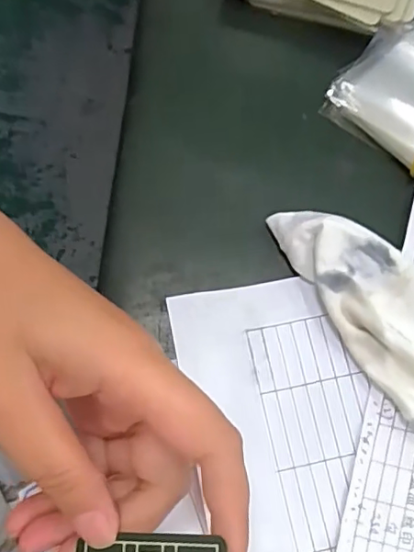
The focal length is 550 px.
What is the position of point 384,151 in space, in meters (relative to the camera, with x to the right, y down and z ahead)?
(0.089, -0.059, 0.286)

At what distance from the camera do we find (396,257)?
0.839 feet

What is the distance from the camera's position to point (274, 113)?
12.33 inches

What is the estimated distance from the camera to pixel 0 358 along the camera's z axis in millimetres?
170

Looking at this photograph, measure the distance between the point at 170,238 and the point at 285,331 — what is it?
0.145m

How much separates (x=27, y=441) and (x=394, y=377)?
155mm

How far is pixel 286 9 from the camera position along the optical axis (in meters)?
0.321

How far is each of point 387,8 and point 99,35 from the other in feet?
3.757

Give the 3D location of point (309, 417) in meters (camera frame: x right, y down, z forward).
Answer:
(0.047, 0.065, 0.240)

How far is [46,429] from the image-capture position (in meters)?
0.170

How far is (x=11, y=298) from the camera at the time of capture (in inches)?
7.04

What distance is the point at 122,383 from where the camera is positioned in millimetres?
168

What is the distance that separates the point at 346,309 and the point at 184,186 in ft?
0.476

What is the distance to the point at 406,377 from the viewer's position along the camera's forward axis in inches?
9.38

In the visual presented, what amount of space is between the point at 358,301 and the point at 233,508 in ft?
0.394

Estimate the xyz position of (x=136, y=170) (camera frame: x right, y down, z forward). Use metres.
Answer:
(-0.040, -0.058, 0.345)

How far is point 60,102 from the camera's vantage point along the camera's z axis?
129.3 centimetres
